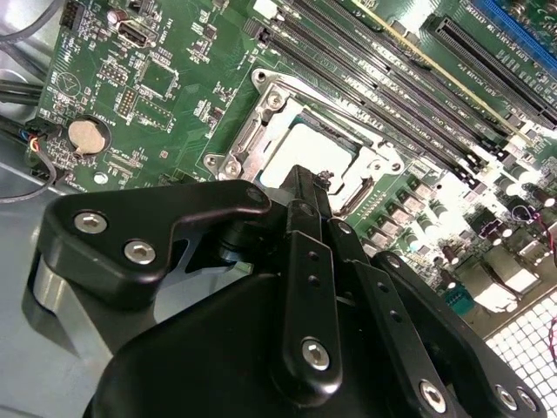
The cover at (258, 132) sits 0.19 meters from the camera.
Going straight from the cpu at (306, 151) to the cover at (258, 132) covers 0.03 meters.
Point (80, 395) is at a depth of 0.13 meters.
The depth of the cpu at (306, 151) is 0.19 meters.
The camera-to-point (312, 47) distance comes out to 0.17 meters.
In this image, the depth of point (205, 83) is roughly 0.18 meters.
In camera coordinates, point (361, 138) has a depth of 0.19 meters.
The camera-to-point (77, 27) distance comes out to 0.17 meters.
